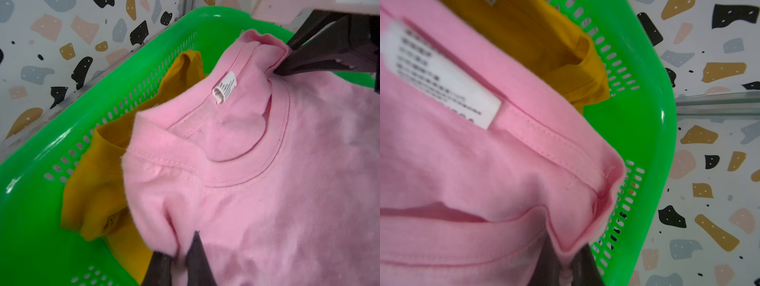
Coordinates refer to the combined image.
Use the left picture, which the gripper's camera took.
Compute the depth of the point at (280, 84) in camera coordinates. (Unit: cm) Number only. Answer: 16.8
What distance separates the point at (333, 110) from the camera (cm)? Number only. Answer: 16.4
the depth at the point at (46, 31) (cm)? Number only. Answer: 20.9
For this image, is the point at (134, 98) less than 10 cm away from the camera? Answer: no
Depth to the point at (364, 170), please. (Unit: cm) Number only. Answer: 13.5
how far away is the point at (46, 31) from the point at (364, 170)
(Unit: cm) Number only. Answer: 37.9
